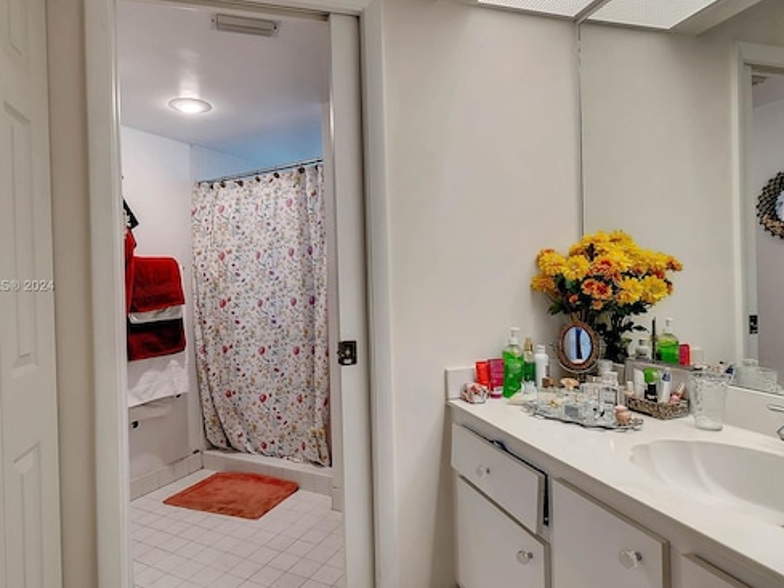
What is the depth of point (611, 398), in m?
1.290
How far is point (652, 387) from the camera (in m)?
1.324
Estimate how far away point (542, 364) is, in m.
1.495
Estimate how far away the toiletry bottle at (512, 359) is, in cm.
151.2
